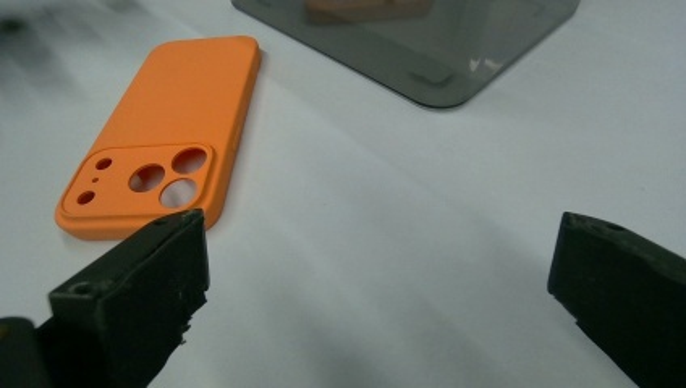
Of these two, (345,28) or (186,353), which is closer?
(186,353)

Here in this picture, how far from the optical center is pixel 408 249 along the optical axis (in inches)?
5.78

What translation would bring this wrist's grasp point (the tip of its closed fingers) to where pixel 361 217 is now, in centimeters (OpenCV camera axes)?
(0.0, 0.4, 4.6)

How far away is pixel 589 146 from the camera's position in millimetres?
172

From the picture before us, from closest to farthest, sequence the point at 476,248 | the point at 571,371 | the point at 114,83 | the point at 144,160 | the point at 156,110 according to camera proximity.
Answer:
the point at 571,371, the point at 476,248, the point at 144,160, the point at 156,110, the point at 114,83

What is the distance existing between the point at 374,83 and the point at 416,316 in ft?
0.46

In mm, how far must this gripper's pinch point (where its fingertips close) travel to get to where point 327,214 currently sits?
51

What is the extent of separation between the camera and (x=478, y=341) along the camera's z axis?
0.403ft

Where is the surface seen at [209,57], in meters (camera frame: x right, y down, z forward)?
(-0.086, -0.088, 0.227)

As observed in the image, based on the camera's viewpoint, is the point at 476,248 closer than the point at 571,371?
No

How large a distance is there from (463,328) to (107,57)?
11.76 inches

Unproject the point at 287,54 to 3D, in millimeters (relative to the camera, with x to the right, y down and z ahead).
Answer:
(-38, -96, 242)

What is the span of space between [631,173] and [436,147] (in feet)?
0.29

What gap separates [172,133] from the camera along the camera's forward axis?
183 mm

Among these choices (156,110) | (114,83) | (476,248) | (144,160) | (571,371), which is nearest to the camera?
(571,371)

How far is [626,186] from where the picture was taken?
15.7 centimetres

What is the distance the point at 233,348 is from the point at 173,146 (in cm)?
10.2

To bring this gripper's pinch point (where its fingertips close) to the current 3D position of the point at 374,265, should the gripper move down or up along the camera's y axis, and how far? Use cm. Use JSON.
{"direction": "down", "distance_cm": 2.3}

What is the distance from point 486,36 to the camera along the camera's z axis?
0.768 ft

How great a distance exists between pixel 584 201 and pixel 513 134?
4.7cm

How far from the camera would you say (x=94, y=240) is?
0.524 ft

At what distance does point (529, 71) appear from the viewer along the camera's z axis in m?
0.21

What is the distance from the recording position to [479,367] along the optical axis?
0.12 meters

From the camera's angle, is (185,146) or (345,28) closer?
(185,146)

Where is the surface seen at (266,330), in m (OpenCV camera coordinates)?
(-0.029, 0.051, 0.131)

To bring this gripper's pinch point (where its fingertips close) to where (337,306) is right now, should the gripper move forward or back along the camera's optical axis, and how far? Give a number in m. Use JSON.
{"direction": "forward", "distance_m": 0.022}
